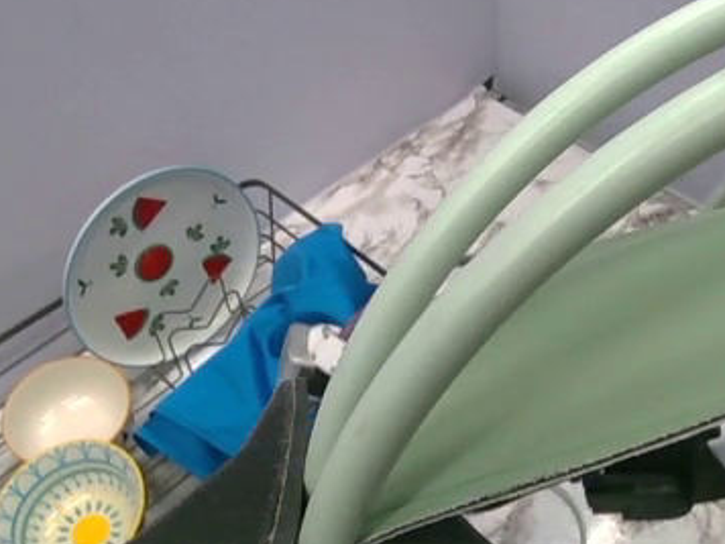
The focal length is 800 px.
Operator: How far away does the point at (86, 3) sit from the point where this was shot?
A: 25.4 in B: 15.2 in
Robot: A
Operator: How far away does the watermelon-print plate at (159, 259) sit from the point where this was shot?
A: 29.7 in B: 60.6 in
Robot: A
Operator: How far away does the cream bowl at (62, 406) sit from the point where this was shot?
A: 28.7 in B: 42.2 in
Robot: A
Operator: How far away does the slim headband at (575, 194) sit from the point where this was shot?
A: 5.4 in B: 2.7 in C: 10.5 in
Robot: B
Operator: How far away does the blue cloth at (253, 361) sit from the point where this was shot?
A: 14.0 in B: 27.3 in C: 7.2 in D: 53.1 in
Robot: B
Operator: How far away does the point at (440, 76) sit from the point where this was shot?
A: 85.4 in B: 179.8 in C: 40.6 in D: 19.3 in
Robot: C
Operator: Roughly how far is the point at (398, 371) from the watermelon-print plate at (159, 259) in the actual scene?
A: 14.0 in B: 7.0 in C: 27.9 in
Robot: C
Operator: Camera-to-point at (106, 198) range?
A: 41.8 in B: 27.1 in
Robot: B
